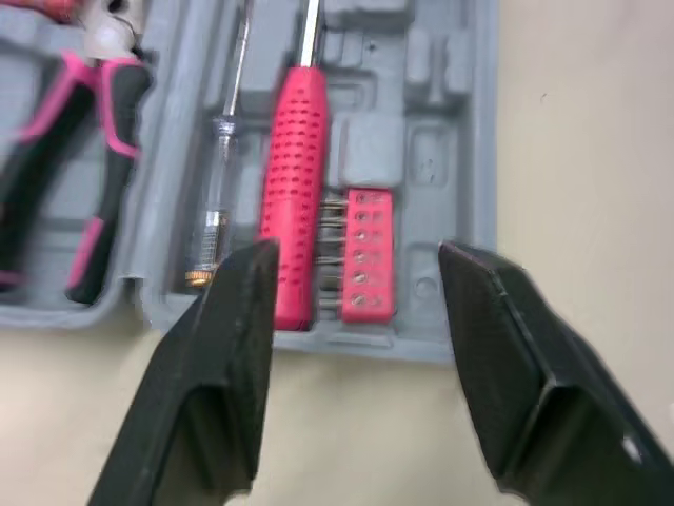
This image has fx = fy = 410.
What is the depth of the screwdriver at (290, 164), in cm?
14.9
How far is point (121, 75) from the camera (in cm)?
16.1
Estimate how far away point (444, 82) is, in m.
0.15
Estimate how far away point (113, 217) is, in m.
0.15
